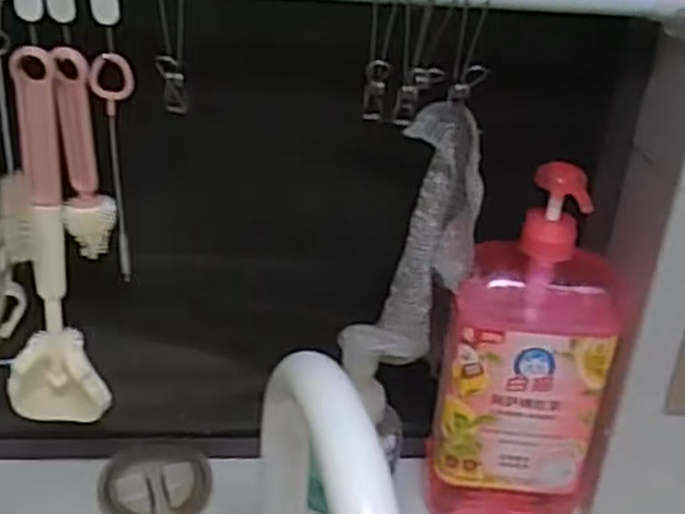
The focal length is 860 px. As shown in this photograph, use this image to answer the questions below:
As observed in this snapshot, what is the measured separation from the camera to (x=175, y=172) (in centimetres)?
68.1

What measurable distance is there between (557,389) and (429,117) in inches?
8.31

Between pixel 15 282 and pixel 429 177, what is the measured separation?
0.291 m

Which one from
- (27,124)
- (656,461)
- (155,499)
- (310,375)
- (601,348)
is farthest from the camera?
(656,461)

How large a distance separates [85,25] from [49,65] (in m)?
0.033

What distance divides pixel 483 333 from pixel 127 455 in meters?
0.300

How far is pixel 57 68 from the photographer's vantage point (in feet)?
1.678

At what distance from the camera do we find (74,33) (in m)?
0.505

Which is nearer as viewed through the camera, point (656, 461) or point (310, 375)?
point (310, 375)

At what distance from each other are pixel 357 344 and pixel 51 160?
0.789ft

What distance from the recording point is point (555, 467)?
62.9 cm

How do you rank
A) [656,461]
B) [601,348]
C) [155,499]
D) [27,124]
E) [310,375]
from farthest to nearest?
[656,461] → [155,499] → [601,348] → [27,124] → [310,375]

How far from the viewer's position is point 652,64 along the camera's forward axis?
57.2 centimetres

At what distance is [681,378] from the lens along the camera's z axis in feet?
2.003

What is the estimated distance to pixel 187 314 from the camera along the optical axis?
2.366 feet

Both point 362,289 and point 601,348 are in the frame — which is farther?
point 362,289

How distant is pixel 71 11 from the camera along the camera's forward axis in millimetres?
497

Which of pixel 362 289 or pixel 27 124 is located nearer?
pixel 27 124

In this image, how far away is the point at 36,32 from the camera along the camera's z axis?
49.8 cm

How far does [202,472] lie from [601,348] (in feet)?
1.044

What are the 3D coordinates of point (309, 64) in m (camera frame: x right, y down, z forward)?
(-0.025, -0.144, 0.639)

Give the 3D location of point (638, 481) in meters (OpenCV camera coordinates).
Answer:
(0.254, 0.192, 0.727)

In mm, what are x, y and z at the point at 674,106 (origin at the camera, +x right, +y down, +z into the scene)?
(211, -96, 538)
